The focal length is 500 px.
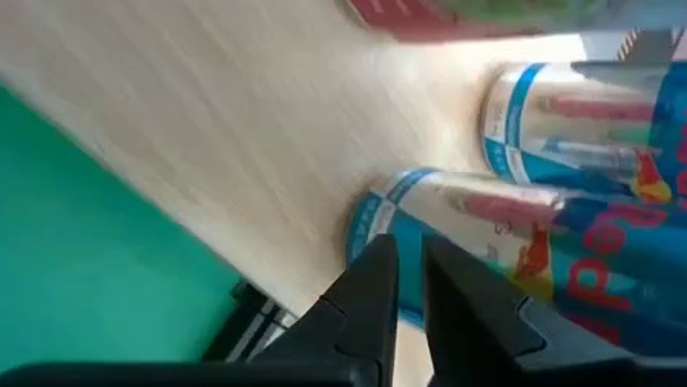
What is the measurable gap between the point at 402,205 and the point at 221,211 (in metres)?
0.054

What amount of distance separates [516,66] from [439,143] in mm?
50

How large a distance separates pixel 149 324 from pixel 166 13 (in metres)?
0.214

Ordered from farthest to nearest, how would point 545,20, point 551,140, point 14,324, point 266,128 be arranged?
point 14,324
point 551,140
point 266,128
point 545,20

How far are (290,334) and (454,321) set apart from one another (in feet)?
0.096

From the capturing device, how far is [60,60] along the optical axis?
0.105 m

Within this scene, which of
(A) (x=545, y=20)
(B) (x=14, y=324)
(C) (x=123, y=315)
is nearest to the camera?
(A) (x=545, y=20)

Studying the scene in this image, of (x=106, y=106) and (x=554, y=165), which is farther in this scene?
(x=554, y=165)

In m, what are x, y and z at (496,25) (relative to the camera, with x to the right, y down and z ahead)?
(0.038, -0.042, 0.120)

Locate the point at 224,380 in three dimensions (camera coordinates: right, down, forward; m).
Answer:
(-0.008, 0.013, 0.035)

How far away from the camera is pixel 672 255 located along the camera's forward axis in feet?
0.363

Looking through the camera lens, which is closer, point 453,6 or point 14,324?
point 453,6

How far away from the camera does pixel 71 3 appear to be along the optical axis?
10.4cm

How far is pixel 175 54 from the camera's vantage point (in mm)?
120

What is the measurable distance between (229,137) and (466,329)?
8.3 centimetres

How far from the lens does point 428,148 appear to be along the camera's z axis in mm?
183

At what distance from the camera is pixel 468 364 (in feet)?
0.249

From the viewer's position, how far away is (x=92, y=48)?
10.8cm

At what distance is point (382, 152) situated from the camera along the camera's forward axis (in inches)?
6.65

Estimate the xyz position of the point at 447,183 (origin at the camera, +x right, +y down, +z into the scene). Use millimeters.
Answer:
(32, -3, 155)

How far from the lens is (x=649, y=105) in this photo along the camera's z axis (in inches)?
5.95

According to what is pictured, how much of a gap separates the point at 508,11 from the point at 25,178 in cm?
22.3

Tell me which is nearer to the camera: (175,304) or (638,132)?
(638,132)
